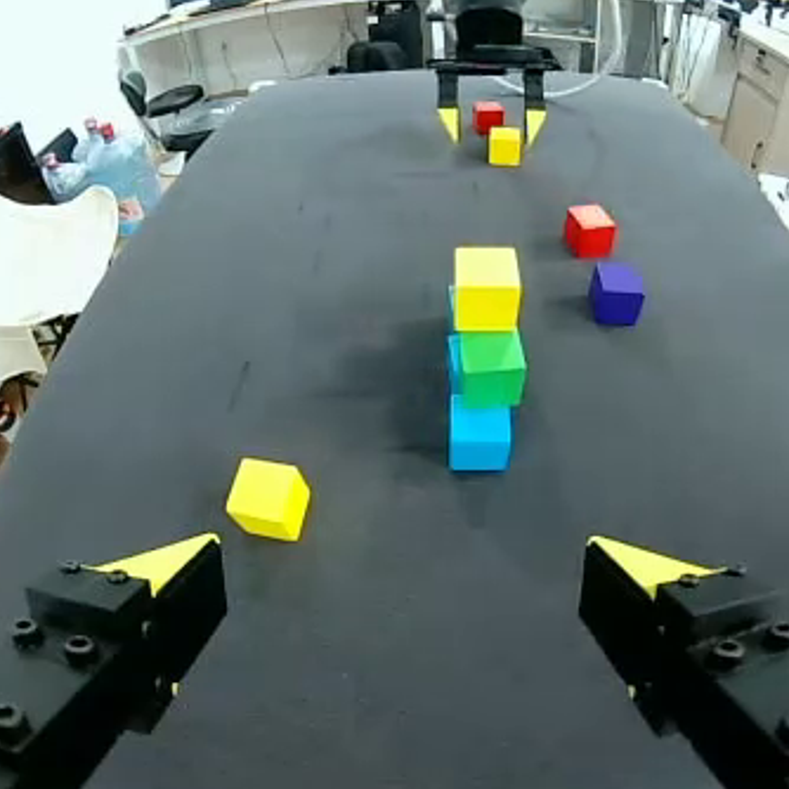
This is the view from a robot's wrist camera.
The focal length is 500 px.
<question>From the point of view of a person staring straight into this camera, is the red cube at x=591, y=227 toward their left or right?</question>
<answer>Left.</answer>
<question>If the yellow cube at x=270, y=492 is struck on the side facing toward the purple cube at x=617, y=291, which way does it get knocked from the camera's view, left or right?</question>
<answer>Left.</answer>
<question>Viewed in portrait after an anticlockwise quarter-turn, does the red cube at x=591, y=227 lie toward the bottom or top?</question>
<answer>Top.</answer>
<question>Suppose a straight sweep across the picture passes the green cube at x=490, y=353 and then the yellow cube at x=270, y=492. Does it end on the left or right side?</question>
<answer>Left.</answer>
